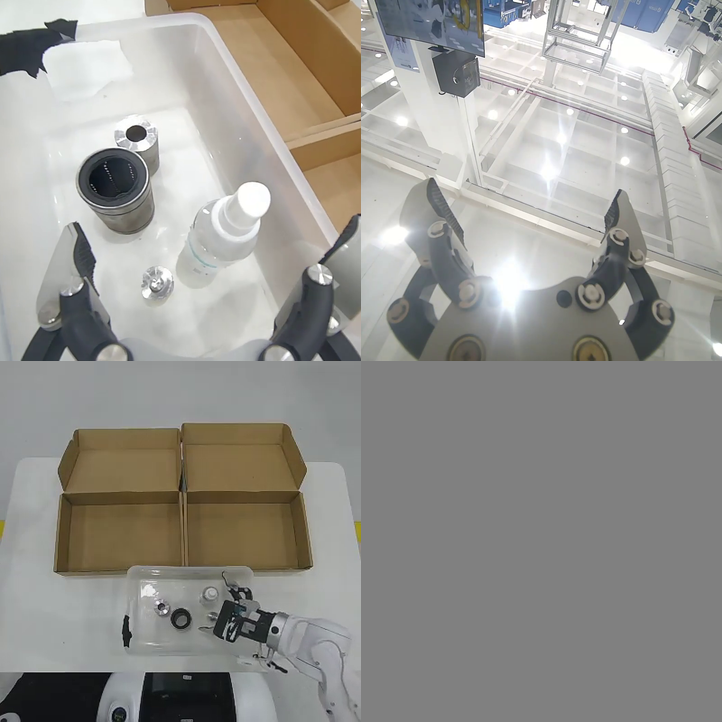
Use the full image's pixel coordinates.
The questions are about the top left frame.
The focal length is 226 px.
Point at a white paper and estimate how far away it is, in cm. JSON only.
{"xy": [86, 68], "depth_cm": 19.6}
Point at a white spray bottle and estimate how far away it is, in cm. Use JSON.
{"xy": [225, 235], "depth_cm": 10.9}
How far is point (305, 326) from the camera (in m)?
0.068
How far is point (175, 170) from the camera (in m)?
0.247
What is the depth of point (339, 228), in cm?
24.5
